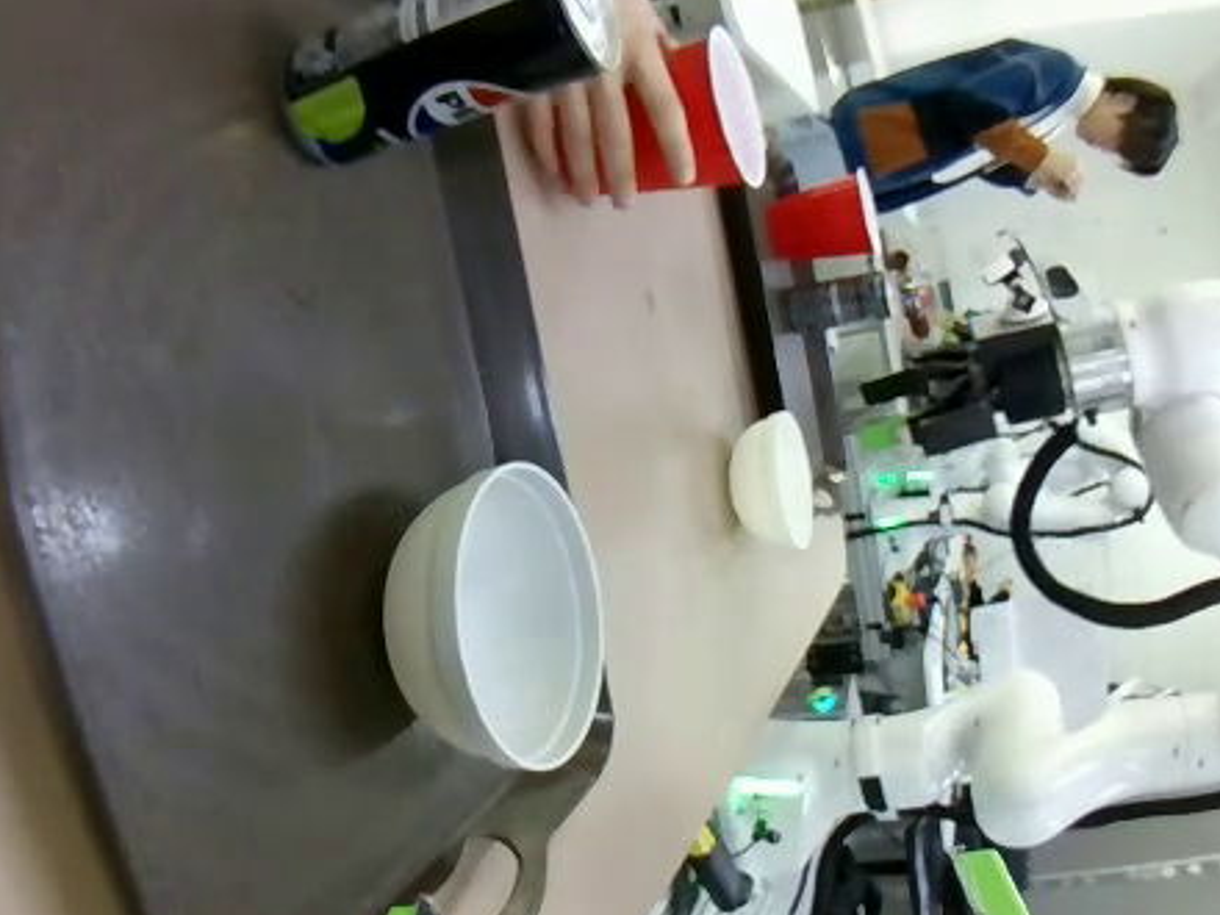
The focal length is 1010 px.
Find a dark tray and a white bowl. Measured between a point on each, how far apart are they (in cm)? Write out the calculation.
Dark tray: pixel (253, 353), depth ≈ 30.4 cm
White bowl: pixel (772, 464), depth ≈ 77.1 cm
Gap across the image ≈ 21.9 cm
Depth gap = 77.1 - 30.4 = 46.7 cm
Straight-line distance = √(gap across the image² + depth gap²) = √(21.9² + 46.7²) = 51.6 cm
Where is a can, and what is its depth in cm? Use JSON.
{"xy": [525, 26], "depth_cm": 28.9}
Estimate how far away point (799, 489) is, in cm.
83.9
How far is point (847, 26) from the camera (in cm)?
381.1
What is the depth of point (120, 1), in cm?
25.0
